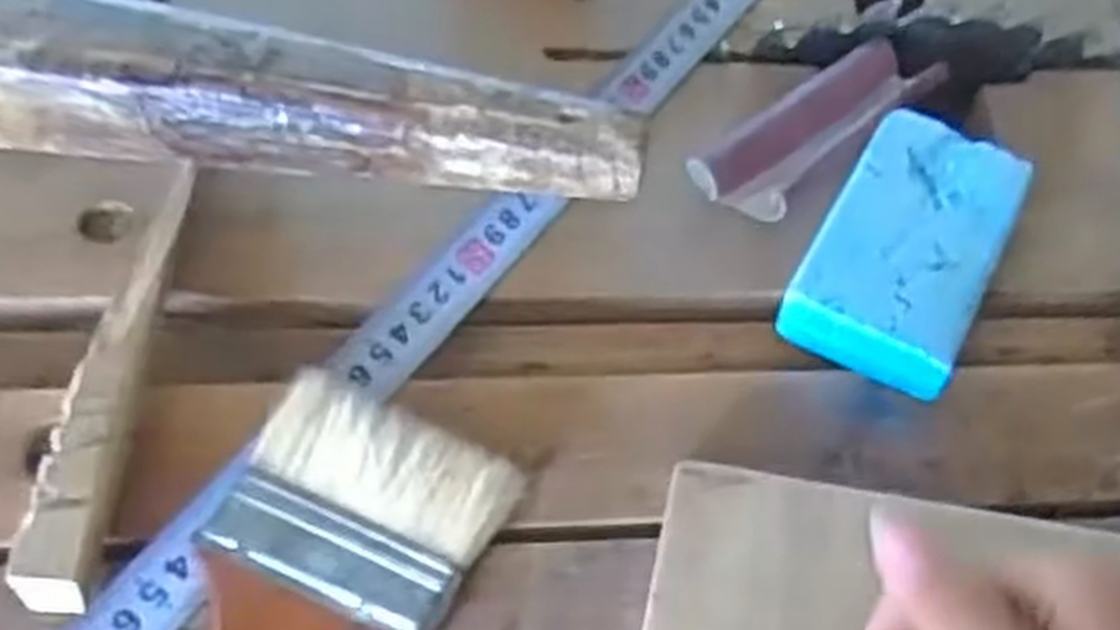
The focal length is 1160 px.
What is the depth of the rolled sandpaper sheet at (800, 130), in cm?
44.3
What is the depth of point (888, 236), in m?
0.40
